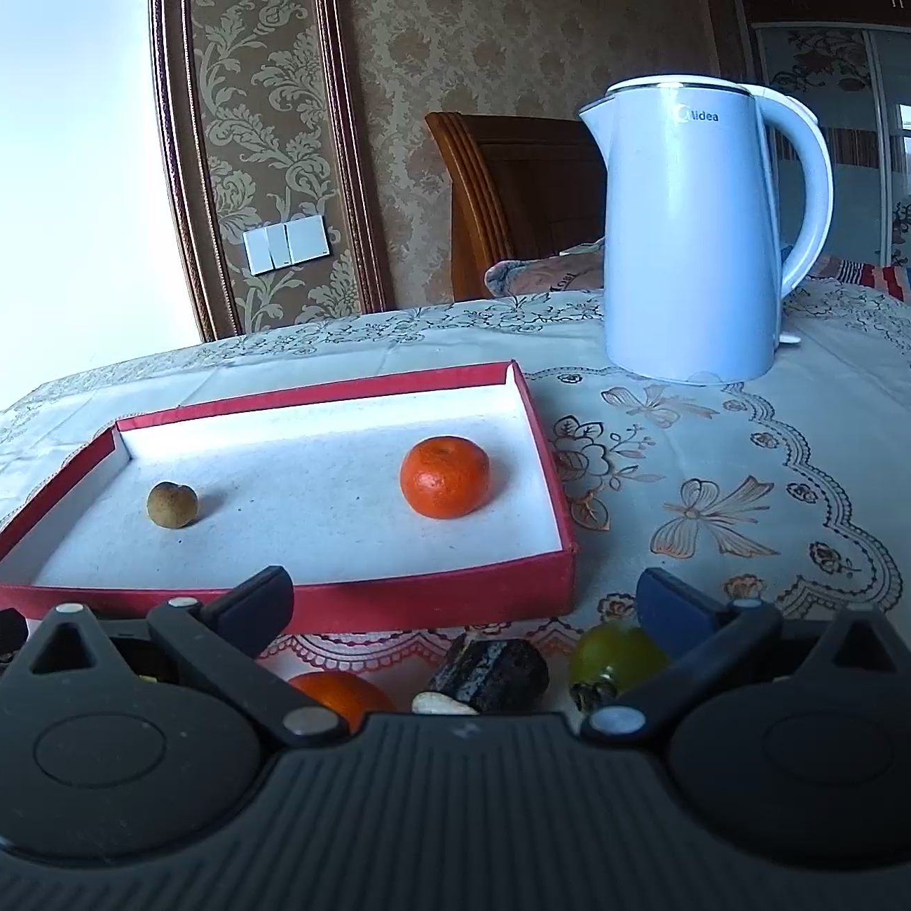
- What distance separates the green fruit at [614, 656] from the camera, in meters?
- roughly 0.135 meters
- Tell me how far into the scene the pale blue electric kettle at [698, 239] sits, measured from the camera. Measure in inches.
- roughly 12.7 inches
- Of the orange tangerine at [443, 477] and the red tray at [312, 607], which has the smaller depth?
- the red tray
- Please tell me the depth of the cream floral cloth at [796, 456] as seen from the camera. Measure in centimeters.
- roughly 25.4 centimeters
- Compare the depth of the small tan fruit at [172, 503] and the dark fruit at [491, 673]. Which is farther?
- the small tan fruit
